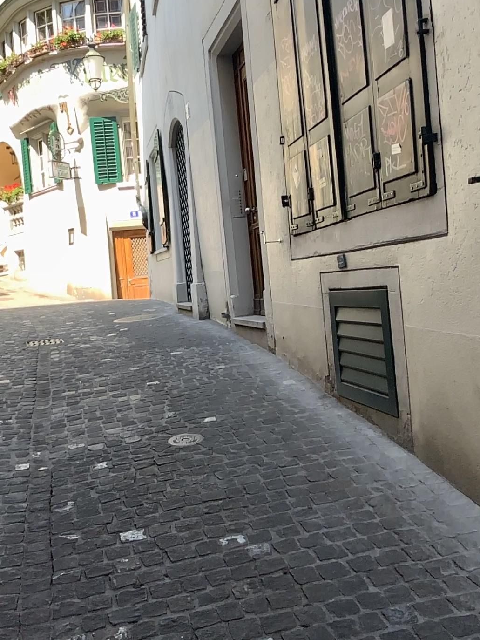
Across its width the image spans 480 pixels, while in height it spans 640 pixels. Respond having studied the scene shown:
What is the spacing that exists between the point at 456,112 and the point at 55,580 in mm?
2214

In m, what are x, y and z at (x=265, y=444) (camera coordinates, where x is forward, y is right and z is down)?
(3.85, 0.13, 0.63)

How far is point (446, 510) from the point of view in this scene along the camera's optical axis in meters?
2.93

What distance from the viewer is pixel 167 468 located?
3651 mm

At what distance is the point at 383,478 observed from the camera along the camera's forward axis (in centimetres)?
328

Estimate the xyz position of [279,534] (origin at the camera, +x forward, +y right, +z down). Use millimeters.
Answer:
(2861, 146, 807)

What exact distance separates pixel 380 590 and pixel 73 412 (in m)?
2.74

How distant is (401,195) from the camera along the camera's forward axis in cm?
333

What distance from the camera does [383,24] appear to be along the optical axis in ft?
10.6

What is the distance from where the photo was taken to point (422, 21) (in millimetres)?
2878

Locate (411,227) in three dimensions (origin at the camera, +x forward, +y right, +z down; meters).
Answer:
(3.26, 0.75, -0.40)

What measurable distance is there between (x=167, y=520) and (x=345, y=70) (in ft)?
7.74

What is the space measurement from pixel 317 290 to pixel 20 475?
2.08 metres

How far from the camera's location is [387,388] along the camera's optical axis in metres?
3.76

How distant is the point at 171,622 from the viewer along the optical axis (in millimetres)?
2357

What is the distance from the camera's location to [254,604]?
241 cm
